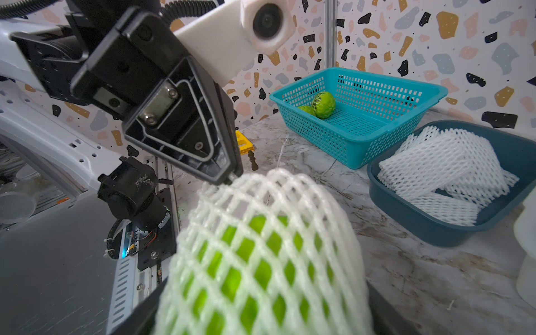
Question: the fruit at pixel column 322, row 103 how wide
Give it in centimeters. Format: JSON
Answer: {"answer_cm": 6.5}

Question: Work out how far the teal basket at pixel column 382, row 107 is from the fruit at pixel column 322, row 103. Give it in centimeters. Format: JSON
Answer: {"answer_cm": 15.8}

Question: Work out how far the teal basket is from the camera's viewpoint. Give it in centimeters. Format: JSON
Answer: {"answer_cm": 51.5}

